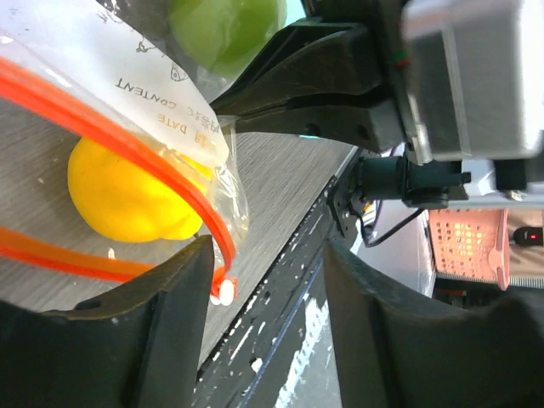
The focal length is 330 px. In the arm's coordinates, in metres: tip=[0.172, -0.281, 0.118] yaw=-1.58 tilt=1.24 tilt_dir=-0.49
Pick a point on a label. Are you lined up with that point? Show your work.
Label: at (95, 50)
Going straight down, the gripper lands at: (135, 241)
Gap right in the image ≈ -0.069 m
Gap up in the image ≈ 0.068 m
Image right, in the arm's axes = (cos(yaw), sin(yaw)) = (cos(-1.58), sin(-1.58)) = (-0.009, -1.000)
Image up, in the arm's axes = (-sin(yaw), cos(yaw)) = (1.000, -0.009)
Move = gap right × image right + gap up × image up = -0.069 × (-0.009, -1.000) + 0.068 × (1.000, -0.009) = (0.069, 0.068) m
Target = tip + move = (0.172, -0.281) + (0.069, 0.068) = (0.241, -0.213) m
Length of the move = √(0.069² + 0.068²) = 0.097 m
Lined up (within 0.02 m)? 0.097 ≥ 0.02, so no
